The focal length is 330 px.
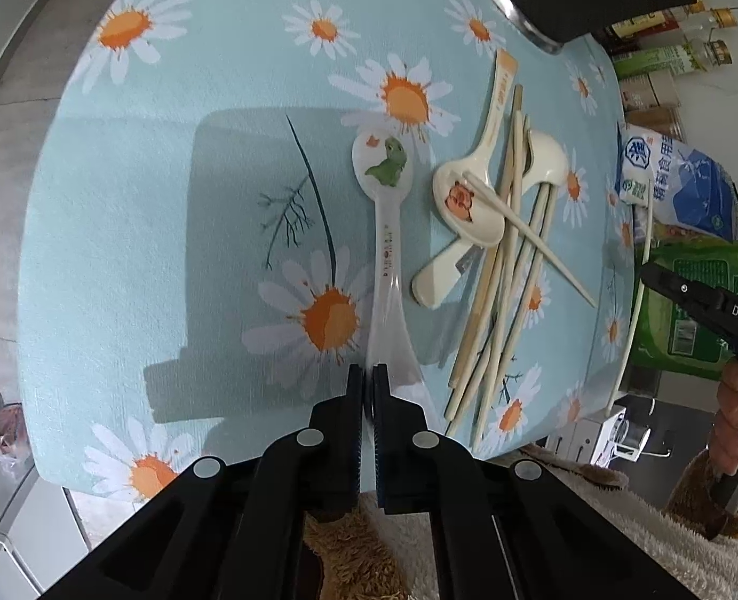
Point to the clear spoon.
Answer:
(387, 234)

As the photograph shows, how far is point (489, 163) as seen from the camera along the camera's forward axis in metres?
0.147

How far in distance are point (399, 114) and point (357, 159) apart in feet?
0.113

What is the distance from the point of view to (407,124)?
13.5 centimetres

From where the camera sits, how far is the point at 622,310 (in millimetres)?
272

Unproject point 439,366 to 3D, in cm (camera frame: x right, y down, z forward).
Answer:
(3.4, 3.2, 15.4)

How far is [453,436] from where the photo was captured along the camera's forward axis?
162 mm

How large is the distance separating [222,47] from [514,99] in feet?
0.563

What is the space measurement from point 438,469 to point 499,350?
0.372 ft

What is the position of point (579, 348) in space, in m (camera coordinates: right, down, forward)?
(0.169, 0.040, 0.225)

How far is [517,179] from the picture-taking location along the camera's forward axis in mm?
157

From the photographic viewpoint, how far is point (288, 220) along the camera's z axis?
0.115m

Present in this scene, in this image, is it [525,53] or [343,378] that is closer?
[343,378]

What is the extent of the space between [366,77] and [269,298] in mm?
105

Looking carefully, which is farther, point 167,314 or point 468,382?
point 468,382

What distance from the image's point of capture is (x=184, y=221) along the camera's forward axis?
0.098 metres

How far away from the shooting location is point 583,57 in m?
0.232
